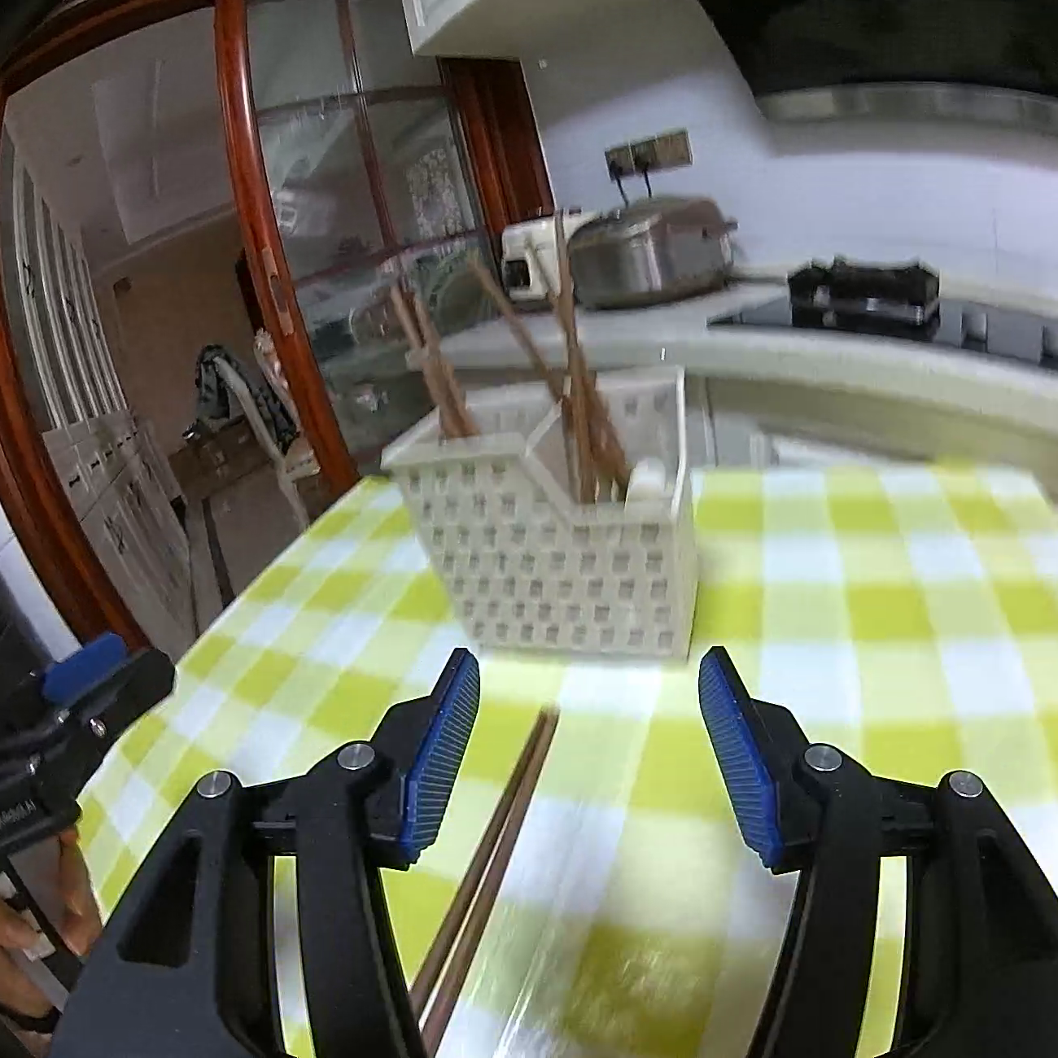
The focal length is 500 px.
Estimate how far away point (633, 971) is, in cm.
14.6
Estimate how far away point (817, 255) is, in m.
0.873
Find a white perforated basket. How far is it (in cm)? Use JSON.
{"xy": [536, 570], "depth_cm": 26.7}
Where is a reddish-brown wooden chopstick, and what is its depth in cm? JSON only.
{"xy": [464, 953], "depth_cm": 15.9}
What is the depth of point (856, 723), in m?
0.222
